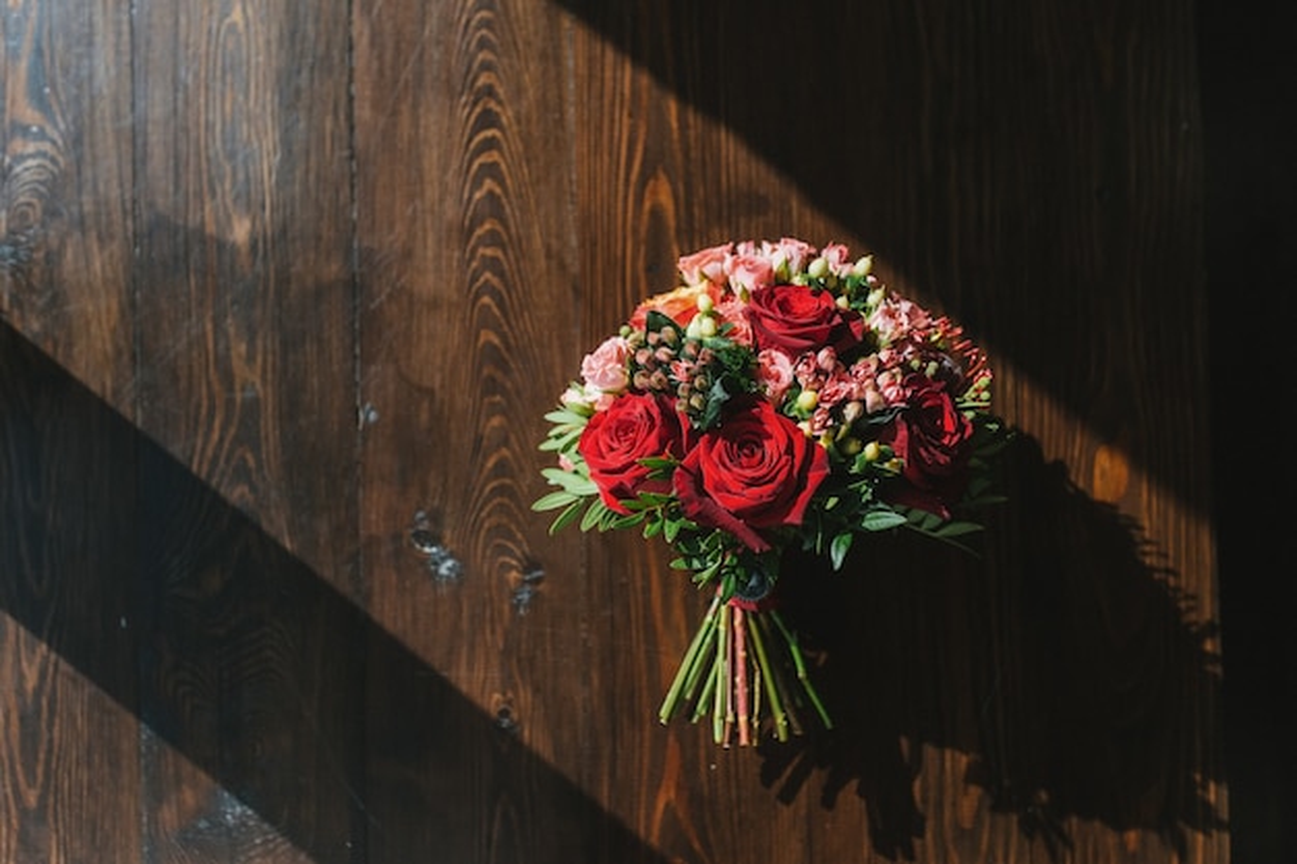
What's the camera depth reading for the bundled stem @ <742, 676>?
Maybe 1.161 m.
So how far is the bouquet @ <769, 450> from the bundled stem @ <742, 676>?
0.224 m
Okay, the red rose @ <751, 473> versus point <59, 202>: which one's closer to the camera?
Going with the red rose @ <751, 473>.
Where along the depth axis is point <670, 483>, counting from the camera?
That's 1.036 m.
